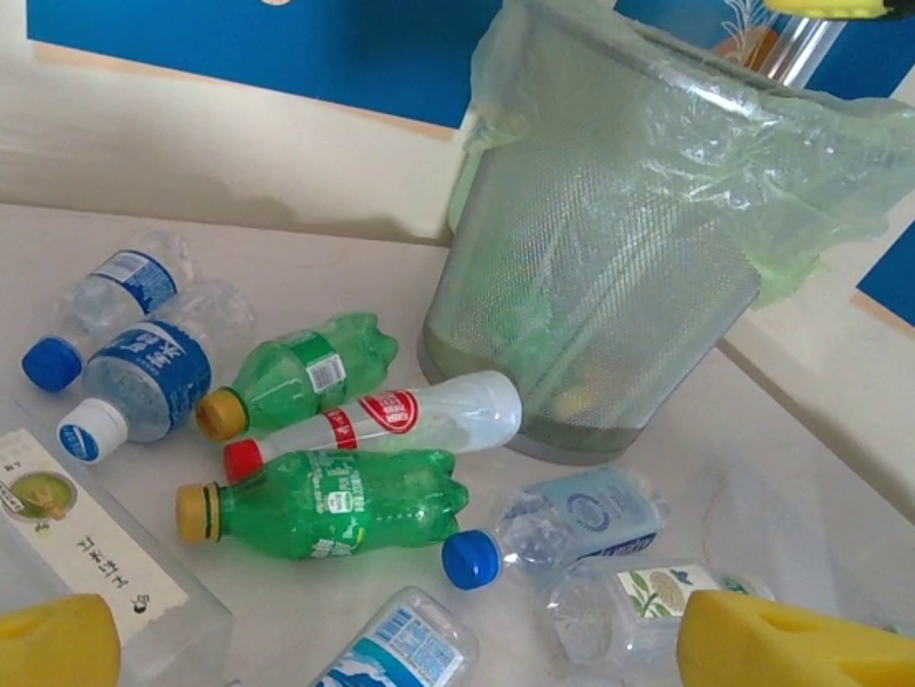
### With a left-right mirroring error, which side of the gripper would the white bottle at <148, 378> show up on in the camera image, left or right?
Right

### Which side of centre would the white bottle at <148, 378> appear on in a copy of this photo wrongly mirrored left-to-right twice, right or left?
Left

